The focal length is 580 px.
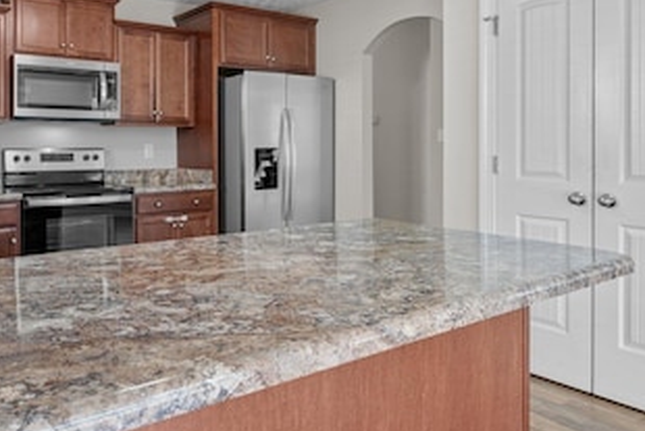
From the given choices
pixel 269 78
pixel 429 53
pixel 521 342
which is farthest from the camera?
pixel 429 53

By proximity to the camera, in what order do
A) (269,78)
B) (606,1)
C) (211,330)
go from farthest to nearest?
(269,78) → (606,1) → (211,330)

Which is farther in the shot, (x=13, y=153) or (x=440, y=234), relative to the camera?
(x=13, y=153)

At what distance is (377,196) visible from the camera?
19.6ft

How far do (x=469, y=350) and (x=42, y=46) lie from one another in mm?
3426

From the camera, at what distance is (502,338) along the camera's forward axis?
59.7 inches

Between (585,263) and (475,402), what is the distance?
1.32ft

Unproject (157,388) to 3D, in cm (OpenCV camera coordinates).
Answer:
(-17, 18, 60)

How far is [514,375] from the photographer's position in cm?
158

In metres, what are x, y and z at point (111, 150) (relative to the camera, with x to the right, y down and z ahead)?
(-1.70, -0.52, 4.36)

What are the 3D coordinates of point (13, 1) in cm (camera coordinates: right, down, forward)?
(-205, -143, 342)

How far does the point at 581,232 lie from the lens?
116 inches

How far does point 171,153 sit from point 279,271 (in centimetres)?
386

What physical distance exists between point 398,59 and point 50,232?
3741 millimetres

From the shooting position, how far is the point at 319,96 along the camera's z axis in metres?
4.68

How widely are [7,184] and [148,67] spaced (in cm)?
135

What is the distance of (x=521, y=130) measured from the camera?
3094 mm

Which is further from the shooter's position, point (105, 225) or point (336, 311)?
point (105, 225)

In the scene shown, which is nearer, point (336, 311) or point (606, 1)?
point (336, 311)

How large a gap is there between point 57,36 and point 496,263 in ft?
11.4

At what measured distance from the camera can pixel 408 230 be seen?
1.77 m

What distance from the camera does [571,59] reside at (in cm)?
289

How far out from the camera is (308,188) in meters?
4.66
